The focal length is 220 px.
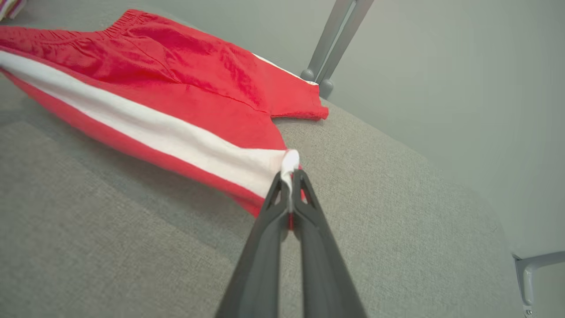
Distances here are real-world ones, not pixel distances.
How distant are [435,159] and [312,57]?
1.667ft

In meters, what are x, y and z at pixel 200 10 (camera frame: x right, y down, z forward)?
(-0.253, -0.454, 0.656)

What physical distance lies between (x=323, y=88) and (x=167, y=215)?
598 mm

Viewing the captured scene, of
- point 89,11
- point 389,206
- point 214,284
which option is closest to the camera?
point 214,284

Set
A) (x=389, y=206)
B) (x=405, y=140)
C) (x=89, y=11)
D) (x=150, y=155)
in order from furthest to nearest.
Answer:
(x=405, y=140) → (x=89, y=11) → (x=389, y=206) → (x=150, y=155)

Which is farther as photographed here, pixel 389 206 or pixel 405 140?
pixel 405 140

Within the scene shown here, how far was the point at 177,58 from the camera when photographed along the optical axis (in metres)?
0.29

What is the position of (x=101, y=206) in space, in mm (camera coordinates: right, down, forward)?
(-162, 43, 190)

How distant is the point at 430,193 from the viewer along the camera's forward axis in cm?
33.7

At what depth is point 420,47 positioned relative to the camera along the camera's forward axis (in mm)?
507

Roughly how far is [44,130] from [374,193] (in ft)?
1.26

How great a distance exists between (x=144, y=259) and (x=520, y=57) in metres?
0.75

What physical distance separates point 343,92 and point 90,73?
60.2 cm

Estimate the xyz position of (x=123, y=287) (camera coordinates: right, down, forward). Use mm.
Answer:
(-127, 103, 168)

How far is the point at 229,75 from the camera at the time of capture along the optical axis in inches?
11.80

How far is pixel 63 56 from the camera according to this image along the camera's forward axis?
0.21 meters

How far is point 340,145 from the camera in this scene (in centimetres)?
32.7

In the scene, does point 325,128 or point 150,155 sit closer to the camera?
point 150,155

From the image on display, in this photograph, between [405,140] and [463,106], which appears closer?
[463,106]

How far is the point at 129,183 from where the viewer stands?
206 mm

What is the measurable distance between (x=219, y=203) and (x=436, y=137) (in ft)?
2.24

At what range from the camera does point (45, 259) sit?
162mm

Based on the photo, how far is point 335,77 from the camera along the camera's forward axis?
0.65 metres
